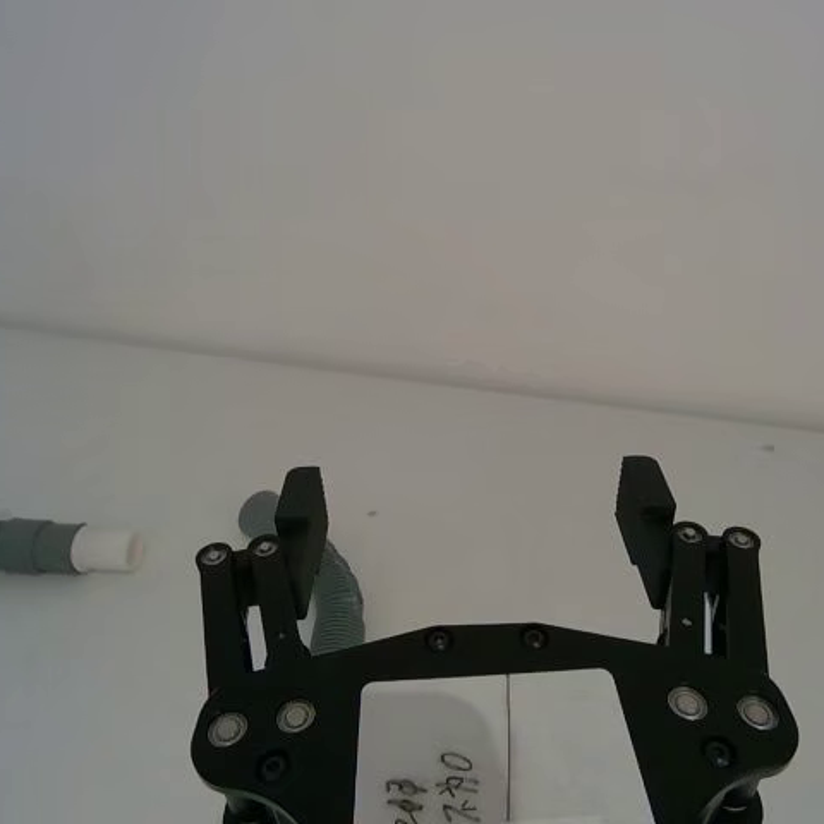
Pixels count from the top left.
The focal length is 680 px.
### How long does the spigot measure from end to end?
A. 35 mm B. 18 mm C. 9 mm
A

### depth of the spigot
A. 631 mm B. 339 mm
B

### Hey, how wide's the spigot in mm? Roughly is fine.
23 mm.

